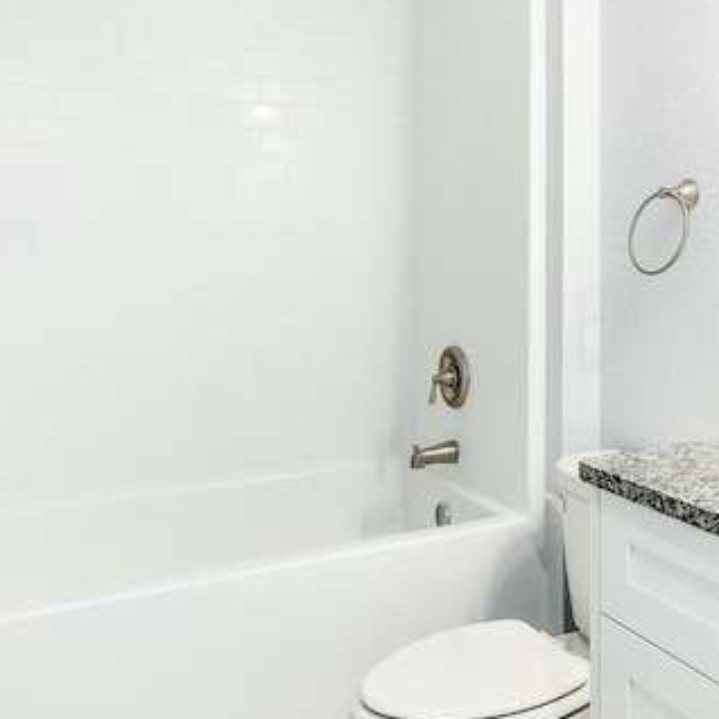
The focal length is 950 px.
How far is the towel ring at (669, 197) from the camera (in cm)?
197.7
